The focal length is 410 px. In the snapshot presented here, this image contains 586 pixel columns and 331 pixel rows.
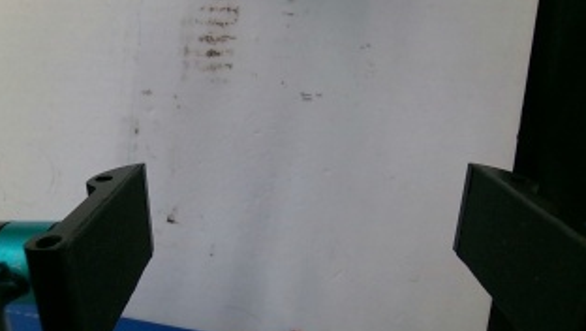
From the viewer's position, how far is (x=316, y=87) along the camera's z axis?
31.8 cm

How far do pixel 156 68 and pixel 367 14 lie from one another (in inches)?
6.65

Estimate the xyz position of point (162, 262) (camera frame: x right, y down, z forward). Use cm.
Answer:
(-10.4, 7.7, 31.5)

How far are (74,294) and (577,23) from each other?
0.40m

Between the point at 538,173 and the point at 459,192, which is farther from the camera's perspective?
the point at 538,173

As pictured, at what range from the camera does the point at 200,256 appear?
1.036ft

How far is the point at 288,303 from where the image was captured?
315mm

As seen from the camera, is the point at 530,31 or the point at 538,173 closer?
the point at 530,31

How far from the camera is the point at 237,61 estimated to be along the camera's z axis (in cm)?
31.8

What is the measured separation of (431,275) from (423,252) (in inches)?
0.72

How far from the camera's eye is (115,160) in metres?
0.32

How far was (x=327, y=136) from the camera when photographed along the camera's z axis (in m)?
0.32

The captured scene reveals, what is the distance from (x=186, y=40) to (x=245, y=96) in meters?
0.06

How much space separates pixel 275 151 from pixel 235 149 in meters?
0.03

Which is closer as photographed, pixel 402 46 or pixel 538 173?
pixel 402 46

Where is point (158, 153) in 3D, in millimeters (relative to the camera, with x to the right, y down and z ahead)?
(-107, -10, 317)

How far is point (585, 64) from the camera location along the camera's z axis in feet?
1.09

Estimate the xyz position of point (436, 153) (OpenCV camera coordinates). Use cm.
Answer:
(10.9, -0.9, 31.8)

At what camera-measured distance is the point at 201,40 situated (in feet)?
1.04

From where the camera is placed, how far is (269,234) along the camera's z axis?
31.6cm

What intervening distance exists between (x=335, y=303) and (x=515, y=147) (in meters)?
0.18
